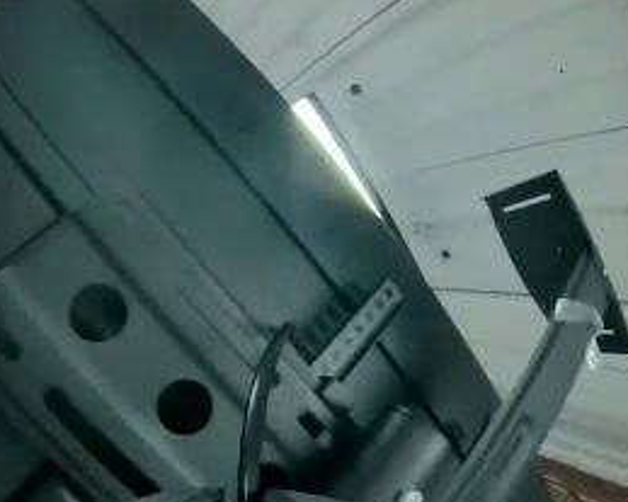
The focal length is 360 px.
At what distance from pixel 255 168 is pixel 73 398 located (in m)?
0.249

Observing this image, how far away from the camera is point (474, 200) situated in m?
1.793

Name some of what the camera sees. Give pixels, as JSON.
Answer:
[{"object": "thin black cable", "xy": [253, 403]}]

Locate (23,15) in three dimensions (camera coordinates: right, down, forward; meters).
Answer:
(-0.262, -0.238, 0.261)

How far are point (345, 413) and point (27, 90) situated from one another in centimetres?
35.7

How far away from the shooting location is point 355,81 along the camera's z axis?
1.820m

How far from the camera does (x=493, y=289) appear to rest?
6.689 feet

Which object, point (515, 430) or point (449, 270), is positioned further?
point (449, 270)

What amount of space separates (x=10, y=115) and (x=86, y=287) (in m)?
0.198

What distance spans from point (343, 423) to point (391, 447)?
3.9 centimetres

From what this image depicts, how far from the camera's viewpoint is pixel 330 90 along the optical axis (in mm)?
1959

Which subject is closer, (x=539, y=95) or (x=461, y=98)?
(x=539, y=95)

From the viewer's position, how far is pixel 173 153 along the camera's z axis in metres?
0.300

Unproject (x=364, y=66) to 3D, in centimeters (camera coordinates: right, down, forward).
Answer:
(25.6, -87.6, 172.0)

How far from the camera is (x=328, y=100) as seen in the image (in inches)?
79.34

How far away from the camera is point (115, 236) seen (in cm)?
17.7

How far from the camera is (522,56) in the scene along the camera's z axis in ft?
4.052

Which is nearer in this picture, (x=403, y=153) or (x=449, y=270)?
(x=403, y=153)
